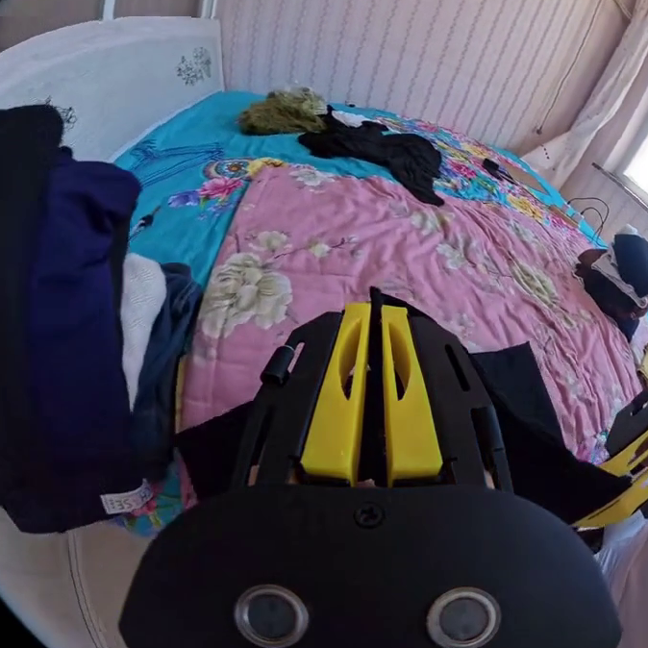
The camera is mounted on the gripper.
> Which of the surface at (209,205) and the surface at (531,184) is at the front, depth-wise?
The surface at (209,205).
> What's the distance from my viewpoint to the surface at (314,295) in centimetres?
52.2 centimetres.
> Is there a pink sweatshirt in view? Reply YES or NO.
NO.
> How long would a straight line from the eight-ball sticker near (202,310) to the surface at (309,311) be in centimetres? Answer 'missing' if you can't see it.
missing
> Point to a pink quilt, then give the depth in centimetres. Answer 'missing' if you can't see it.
(395,236), 66.4 centimetres
